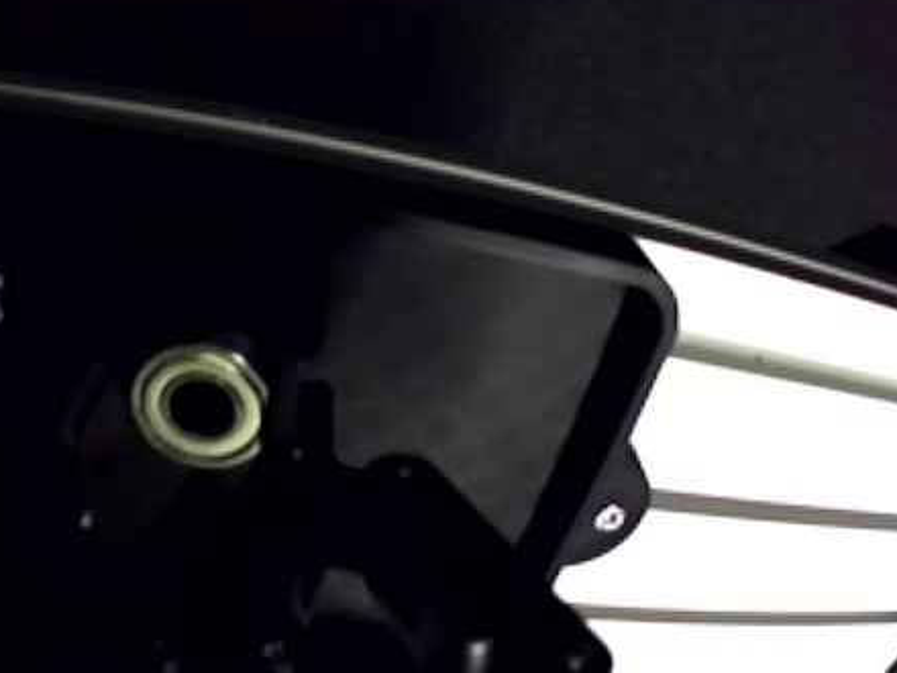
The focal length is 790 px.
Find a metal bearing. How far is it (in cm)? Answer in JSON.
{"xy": [186, 366], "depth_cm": 17.3}
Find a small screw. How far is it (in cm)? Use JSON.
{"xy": [610, 519], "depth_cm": 19.7}
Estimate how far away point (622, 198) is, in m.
0.184
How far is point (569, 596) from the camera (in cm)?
22.7
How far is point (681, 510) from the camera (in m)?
0.212
